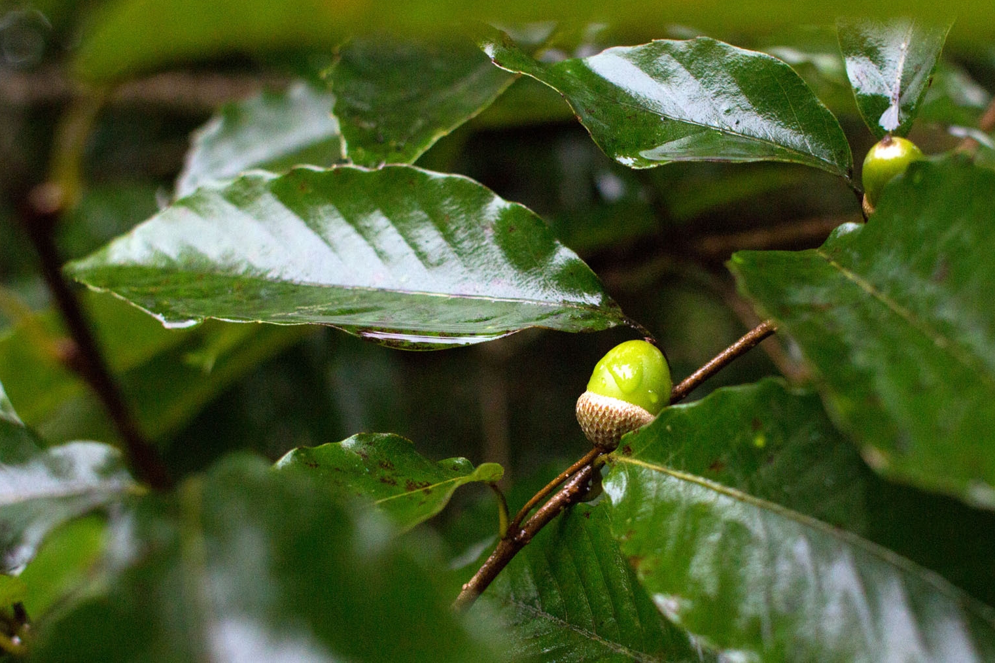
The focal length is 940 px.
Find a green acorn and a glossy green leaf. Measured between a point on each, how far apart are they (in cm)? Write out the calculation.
Green acorn: pixel (623, 392), depth ≈ 16.0 cm
Glossy green leaf: pixel (355, 260), depth ≈ 16.7 cm
Difference across the image ≈ 5.2 cm
Depth difference = 16.7 - 16.0 = 0.7 cm
Distance = sqrt(difference across the image^2 + depth difference^2) = sqrt(5.2^2 + 0.7^2) = 5.2 cm
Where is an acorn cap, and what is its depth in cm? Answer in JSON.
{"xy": [609, 418], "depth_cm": 16.0}
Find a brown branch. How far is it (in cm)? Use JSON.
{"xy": [580, 481], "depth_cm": 16.0}
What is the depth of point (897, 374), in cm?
11.4
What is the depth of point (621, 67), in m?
0.174
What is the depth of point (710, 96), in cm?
17.0
